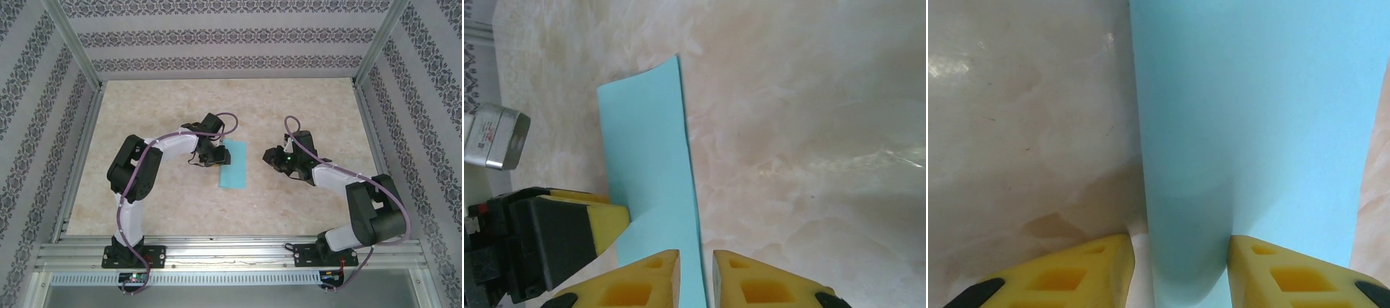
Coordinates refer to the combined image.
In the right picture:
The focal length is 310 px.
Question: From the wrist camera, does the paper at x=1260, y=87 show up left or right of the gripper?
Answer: Right.

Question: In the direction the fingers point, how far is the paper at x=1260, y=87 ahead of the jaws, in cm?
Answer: 1.7 cm.

